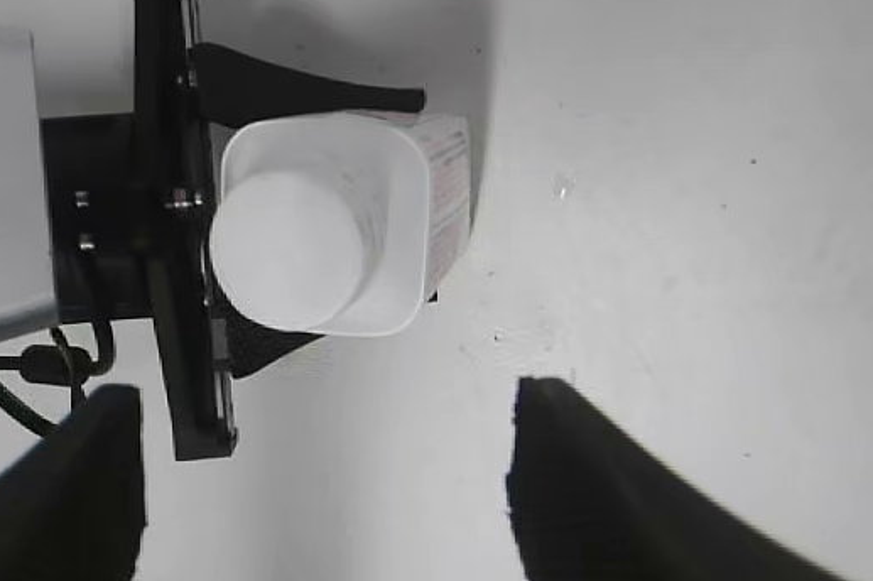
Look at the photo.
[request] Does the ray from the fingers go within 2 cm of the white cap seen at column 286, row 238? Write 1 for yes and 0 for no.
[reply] 1
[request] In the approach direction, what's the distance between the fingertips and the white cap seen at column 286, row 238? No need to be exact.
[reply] 0.07 m
